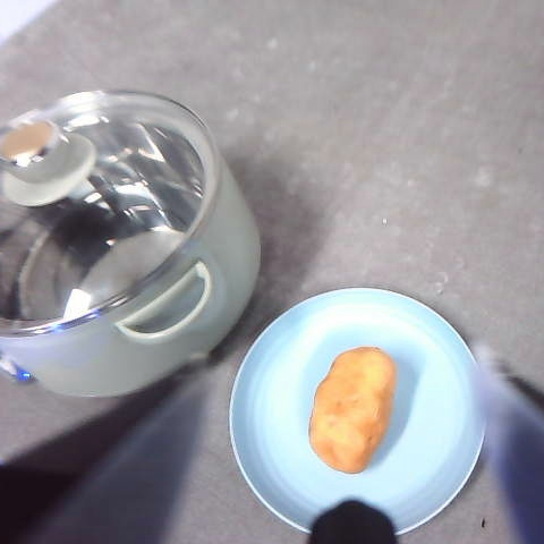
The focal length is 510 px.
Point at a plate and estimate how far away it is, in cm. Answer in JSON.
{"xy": [280, 421], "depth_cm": 41.8}
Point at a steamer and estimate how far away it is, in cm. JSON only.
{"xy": [218, 283], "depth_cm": 39.9}
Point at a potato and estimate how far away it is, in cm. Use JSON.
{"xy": [351, 408], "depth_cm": 36.2}
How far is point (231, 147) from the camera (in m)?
0.603
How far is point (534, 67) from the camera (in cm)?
61.3
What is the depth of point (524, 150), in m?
0.544
